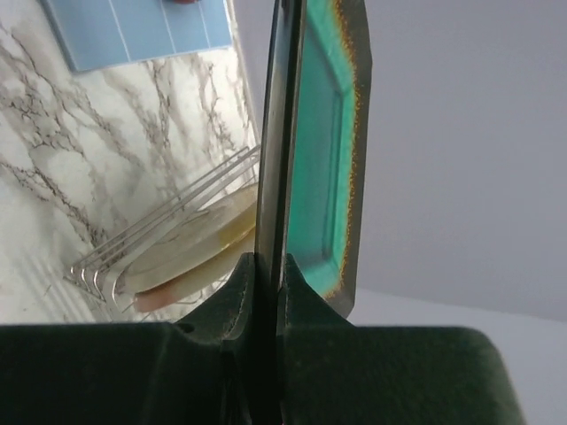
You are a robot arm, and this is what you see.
<question>Please tell me the depth of the point at x=60, y=80 as seen from the camera. [metres]</question>
<answer>0.356 m</answer>
<question>For this photo, is the point at x=375, y=48 or the point at x=322, y=88 closer to the camera?</question>
<answer>The point at x=322, y=88</answer>
<question>How far apart are the point at x=322, y=88 and the point at x=214, y=23 in real space, point to point? [metres]</question>
<answer>0.442 m</answer>
<question>Given 0.4 m, is the point at x=394, y=194 nearer the camera than that? Answer yes or no.</question>
<answer>No</answer>
<question>Which sits further from the lens, the point at x=214, y=23 or the point at x=36, y=287?</question>
<answer>The point at x=214, y=23</answer>
